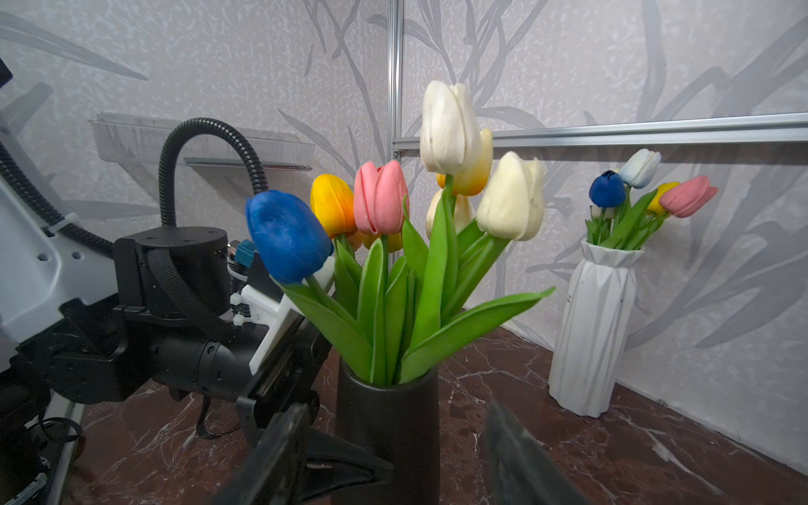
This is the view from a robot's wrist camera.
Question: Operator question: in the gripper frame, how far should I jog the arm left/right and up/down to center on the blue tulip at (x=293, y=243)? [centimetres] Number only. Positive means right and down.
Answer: (-4.4, -3.3)

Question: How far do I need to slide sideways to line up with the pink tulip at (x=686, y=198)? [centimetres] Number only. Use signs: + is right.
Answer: 33.6

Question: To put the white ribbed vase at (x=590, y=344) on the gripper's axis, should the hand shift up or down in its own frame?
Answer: down

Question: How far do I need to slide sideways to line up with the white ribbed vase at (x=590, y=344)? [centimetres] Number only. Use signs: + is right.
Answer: 27.8

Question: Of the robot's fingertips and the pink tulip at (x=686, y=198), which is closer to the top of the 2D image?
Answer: the pink tulip at (x=686, y=198)

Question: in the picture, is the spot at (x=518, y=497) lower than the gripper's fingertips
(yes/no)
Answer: yes

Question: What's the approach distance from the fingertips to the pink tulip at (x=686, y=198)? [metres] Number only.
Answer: 0.249

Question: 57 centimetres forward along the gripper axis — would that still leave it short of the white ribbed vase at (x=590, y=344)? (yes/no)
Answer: no

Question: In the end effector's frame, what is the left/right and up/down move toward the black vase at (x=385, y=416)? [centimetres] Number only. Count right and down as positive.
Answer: (-0.3, 7.3)

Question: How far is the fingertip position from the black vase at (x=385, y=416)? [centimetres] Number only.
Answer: 9.0

